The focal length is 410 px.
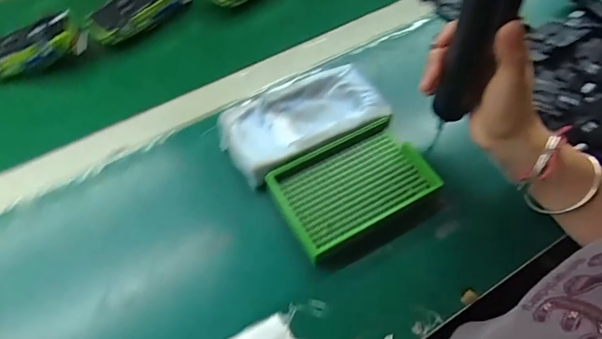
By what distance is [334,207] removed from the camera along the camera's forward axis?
1.233 ft

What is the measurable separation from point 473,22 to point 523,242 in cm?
19.9

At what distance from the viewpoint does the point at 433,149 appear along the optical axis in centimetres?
40.5

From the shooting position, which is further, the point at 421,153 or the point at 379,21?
the point at 379,21

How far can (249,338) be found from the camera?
0.324 m

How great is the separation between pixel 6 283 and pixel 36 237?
49 mm

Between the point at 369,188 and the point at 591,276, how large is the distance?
0.636 ft

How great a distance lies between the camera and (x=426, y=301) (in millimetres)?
346

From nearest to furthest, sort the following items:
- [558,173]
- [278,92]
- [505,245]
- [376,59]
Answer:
[558,173], [505,245], [278,92], [376,59]

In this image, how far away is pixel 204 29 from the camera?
610mm

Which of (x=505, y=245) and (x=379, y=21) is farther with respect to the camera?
(x=379, y=21)

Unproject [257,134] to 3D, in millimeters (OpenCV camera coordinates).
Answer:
(-44, -35, 407)

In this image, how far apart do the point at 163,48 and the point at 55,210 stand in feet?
1.171

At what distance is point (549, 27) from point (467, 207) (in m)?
0.275

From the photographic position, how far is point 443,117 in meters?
0.392

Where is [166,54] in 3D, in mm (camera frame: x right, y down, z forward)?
(-228, -193, 688)

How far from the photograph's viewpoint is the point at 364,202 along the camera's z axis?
380mm

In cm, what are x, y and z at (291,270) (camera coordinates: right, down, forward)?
(-1.3, 13.8, 55.8)

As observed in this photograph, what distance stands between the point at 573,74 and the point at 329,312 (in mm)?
379

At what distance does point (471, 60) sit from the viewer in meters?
0.343

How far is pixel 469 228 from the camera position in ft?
1.258

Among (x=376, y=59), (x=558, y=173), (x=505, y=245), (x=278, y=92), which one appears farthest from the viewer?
(x=376, y=59)

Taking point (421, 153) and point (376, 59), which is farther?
point (376, 59)
